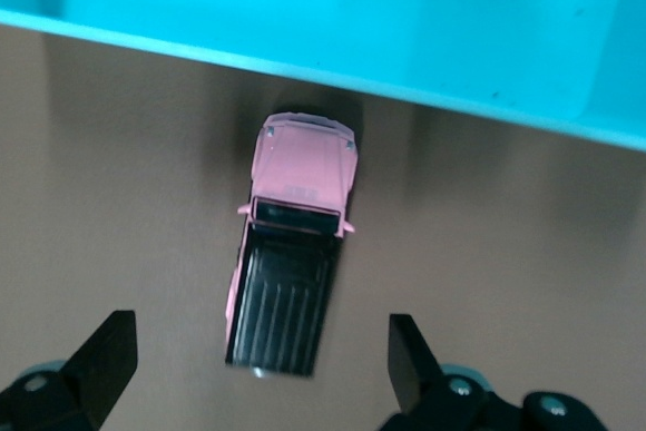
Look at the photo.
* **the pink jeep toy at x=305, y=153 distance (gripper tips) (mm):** 80
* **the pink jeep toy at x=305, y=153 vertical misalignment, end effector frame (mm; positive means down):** -60
